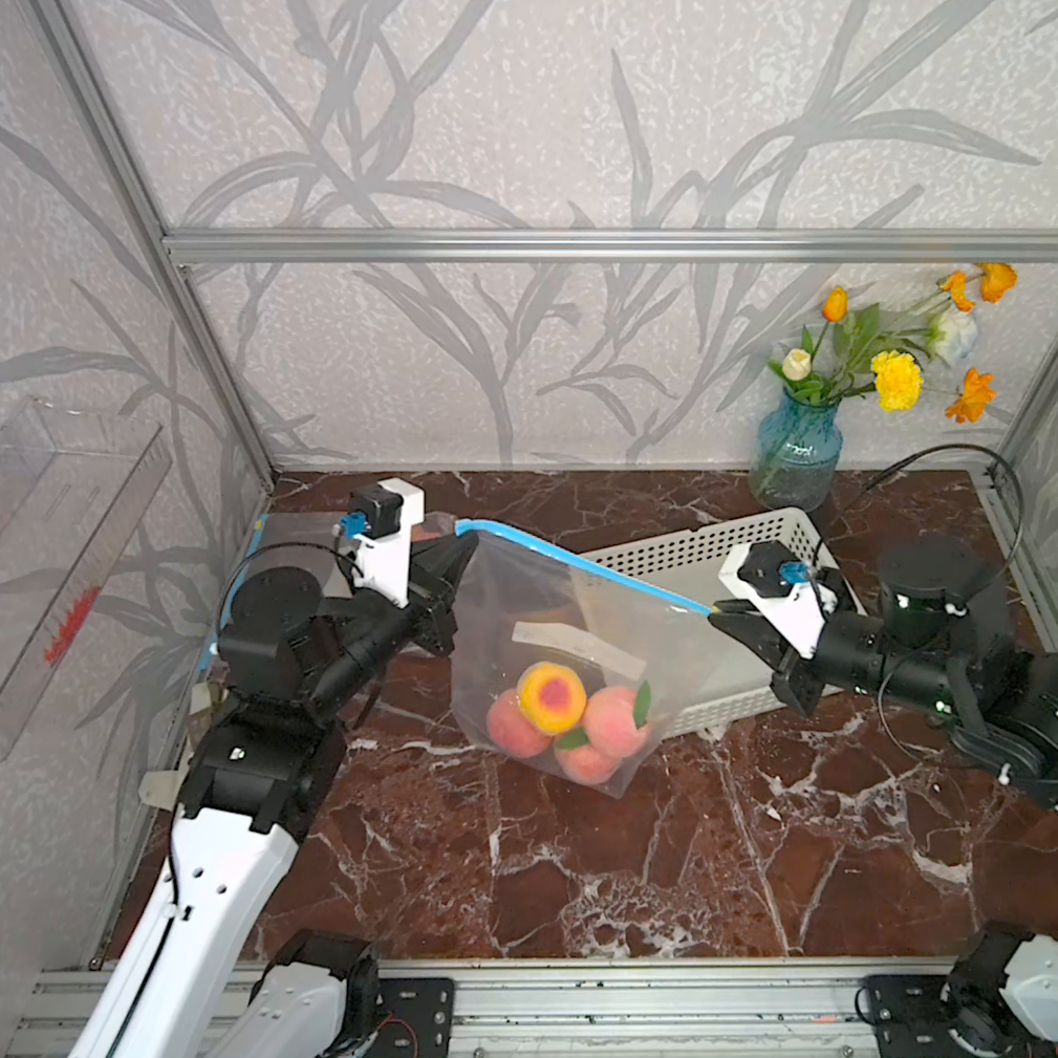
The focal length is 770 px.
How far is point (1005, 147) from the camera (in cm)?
89.5
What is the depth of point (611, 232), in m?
0.972
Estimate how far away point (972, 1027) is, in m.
0.667
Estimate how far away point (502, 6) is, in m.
0.788
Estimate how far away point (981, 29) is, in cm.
80.8
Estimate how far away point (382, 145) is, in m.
0.893
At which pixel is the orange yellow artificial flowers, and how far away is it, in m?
(882, 357), 0.950 m
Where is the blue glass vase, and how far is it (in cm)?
(800, 446), 110.9 cm
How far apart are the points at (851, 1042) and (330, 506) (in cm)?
95.6
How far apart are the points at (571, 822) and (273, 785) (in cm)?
45.9
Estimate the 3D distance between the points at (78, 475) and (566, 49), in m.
0.698
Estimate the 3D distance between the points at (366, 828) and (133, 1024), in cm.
47.5
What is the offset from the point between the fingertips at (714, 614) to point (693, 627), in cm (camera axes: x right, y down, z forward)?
-1.7, 1.1, 0.4
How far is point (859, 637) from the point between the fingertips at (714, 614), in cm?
13.4
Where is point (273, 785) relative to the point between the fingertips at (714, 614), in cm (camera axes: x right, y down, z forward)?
-30.4, 9.3, -15.7
